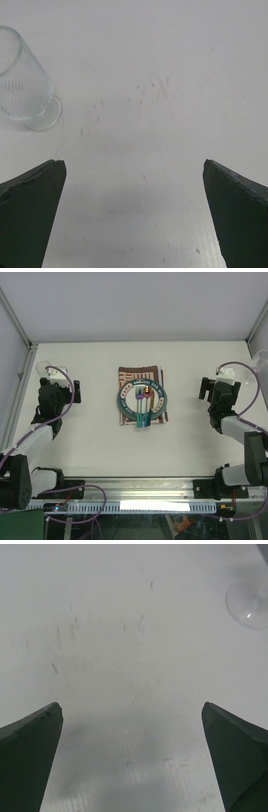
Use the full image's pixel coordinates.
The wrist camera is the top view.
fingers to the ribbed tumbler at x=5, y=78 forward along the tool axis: 93 mm.
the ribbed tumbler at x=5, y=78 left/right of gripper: Left.
